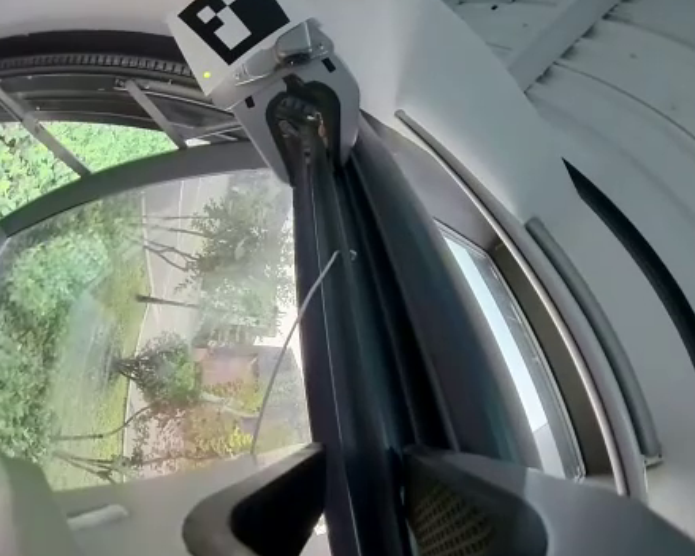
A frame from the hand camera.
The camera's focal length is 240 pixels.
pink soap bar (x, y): Not in this picture
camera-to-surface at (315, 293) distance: 134 mm
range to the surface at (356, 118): 215 mm
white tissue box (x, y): No white tissue box in view
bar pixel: (350, 368)
